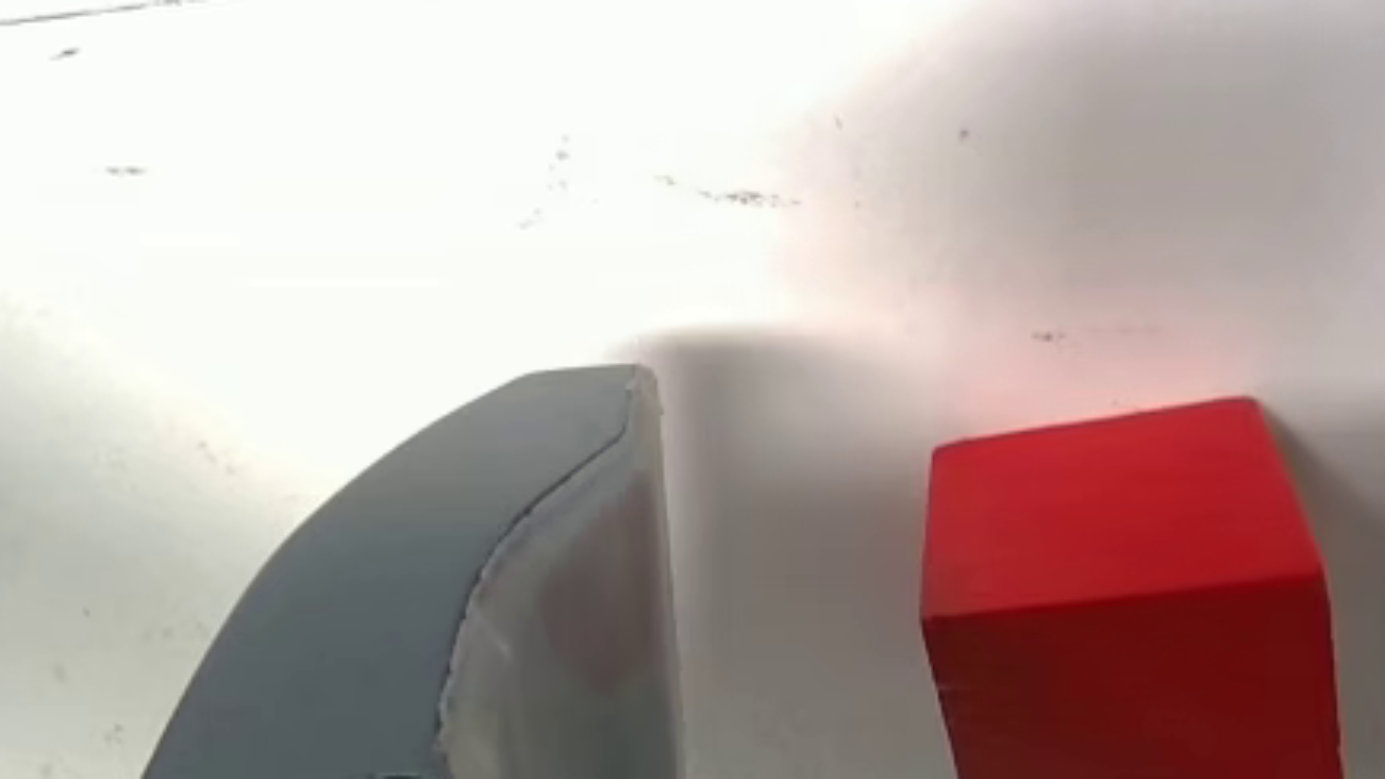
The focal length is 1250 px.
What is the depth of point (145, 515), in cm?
20.5
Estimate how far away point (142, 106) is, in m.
0.168
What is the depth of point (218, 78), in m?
0.163
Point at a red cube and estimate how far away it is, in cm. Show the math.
Location: (1131, 636)
Edges: (931, 656), (1332, 629)
Size in the image = sqrt((1332 - 931)**2 + (656 - 629)**2) = 402 px
Actual size ~ 3.9 cm
Distance = focal length * actual size / size in the image = 1250 * 3.9 / 402 = 12.1 cm
